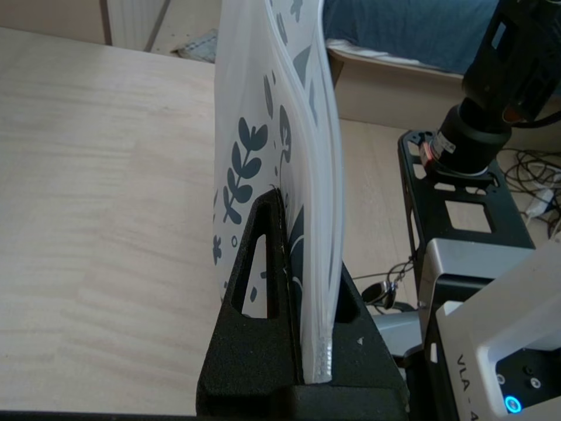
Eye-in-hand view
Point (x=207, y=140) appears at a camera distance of 30.7 cm.
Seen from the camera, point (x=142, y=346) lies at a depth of 19.6 cm.
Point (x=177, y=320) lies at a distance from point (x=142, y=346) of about 2.4 cm.
